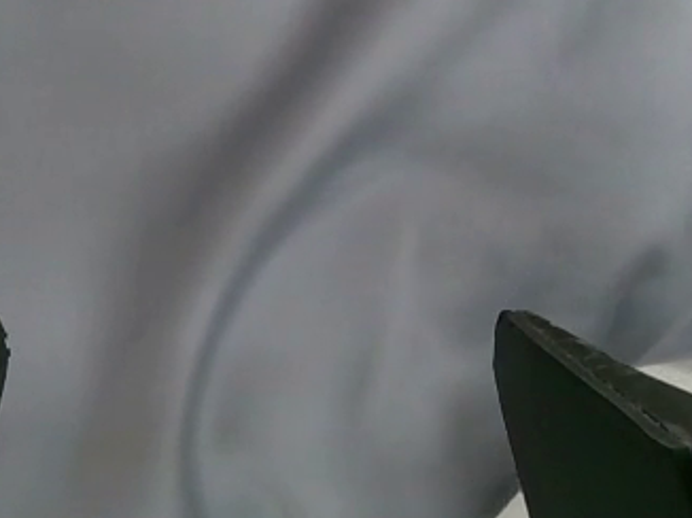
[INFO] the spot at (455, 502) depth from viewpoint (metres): 0.266
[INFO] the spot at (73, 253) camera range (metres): 0.225
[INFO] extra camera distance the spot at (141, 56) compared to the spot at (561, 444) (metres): 0.108
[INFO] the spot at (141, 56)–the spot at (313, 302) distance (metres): 0.085
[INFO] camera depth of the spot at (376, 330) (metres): 0.254
